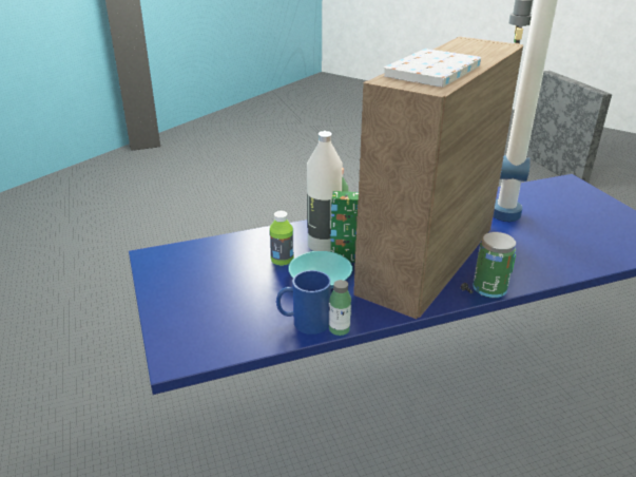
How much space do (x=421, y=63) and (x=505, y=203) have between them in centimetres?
64.7

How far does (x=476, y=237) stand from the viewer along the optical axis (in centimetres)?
153.6

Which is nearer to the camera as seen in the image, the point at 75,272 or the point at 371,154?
the point at 371,154

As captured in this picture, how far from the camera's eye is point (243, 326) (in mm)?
1280

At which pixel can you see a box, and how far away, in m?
(344, 224), 1.447 m

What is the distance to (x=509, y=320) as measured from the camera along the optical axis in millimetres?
2271

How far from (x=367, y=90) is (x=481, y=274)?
0.52 metres

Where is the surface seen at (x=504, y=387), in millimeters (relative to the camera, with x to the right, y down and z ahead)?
(622, 497, 1965)

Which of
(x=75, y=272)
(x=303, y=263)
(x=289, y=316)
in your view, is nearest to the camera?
(x=289, y=316)

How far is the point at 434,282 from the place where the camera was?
1326 millimetres

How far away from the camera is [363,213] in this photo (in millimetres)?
1261

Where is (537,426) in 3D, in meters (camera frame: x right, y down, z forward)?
(0.678, 0.582, 1.825)

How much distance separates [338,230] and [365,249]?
17.2 cm

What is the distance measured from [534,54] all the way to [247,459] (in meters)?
1.35

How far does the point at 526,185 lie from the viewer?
6.215ft

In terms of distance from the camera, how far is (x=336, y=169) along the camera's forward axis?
1.43 meters

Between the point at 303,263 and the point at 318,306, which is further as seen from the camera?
the point at 303,263

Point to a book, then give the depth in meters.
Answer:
(432, 68), 1.149 meters

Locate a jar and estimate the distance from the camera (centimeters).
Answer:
[494,264], 132.4 centimeters

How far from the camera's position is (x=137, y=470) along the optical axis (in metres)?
1.68

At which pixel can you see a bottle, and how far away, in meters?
(322, 192), 1.451 meters
